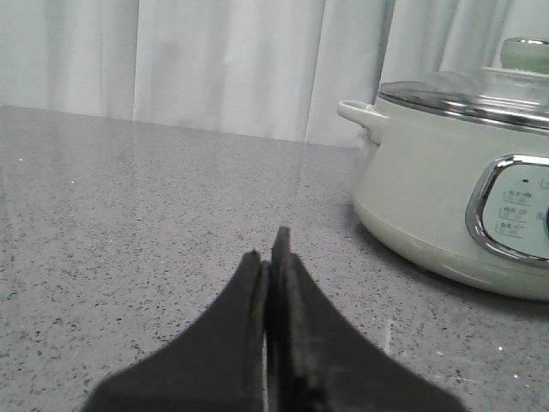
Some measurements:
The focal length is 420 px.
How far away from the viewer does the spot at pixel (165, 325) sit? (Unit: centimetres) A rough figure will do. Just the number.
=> 25
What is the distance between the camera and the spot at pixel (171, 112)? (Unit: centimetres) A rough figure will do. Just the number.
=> 77
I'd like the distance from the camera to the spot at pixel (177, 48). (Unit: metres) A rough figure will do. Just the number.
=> 0.73
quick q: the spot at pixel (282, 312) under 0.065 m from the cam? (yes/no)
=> no
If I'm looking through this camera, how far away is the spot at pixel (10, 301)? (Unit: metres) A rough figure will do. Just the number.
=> 0.26
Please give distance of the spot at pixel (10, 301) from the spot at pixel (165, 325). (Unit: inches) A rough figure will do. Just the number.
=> 4
